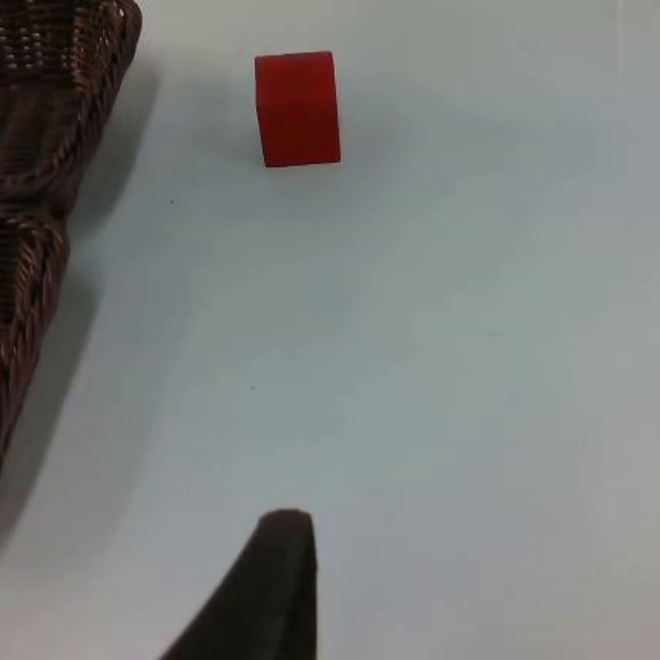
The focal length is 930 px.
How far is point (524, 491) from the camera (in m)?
0.431
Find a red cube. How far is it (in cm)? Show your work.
Location: (293, 83)
Opposite edges: (292, 55), (301, 165)
Apparent size = √((301 - 292)² + (165 - 55)²) = 110 px
Real size ≈ 6.7 cm
Distance = focal length · real size / apparent size = 930 · 6.7 / 110 = 56.6 cm
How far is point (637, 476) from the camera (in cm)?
43.5
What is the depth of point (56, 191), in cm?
49.3
